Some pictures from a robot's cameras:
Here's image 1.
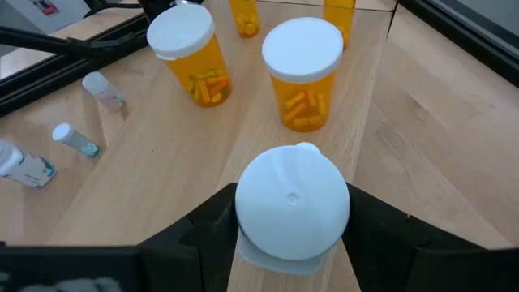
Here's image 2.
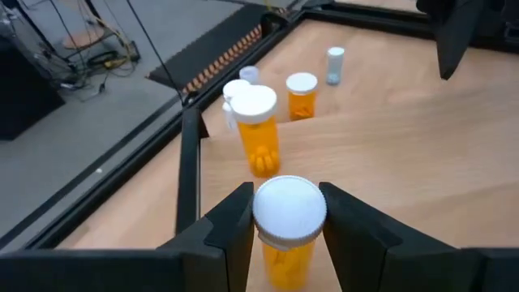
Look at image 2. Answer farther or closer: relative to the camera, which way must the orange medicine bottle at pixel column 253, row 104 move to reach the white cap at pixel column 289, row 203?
closer
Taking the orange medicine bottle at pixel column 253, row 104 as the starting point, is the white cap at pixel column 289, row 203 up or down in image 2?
down
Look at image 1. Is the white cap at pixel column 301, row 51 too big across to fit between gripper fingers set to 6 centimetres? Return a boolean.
False
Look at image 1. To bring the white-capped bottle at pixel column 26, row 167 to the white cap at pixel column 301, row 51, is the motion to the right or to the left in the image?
right
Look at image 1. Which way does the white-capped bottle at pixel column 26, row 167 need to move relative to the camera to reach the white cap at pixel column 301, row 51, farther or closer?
closer
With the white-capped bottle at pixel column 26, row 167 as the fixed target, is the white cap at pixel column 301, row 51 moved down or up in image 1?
down
